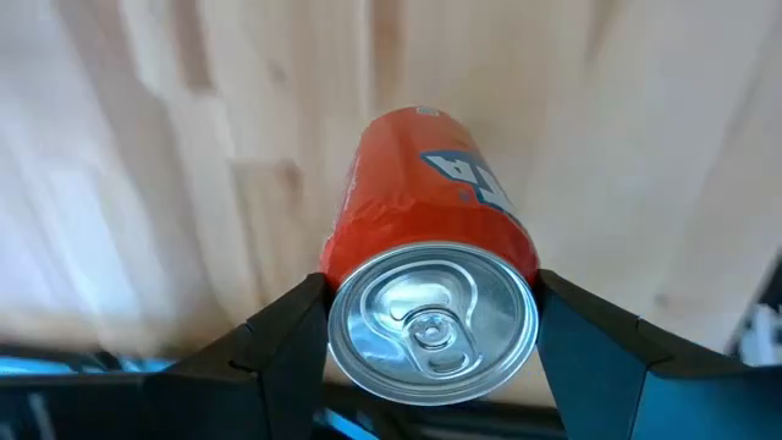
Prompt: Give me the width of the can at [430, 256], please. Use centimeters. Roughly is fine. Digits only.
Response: 5

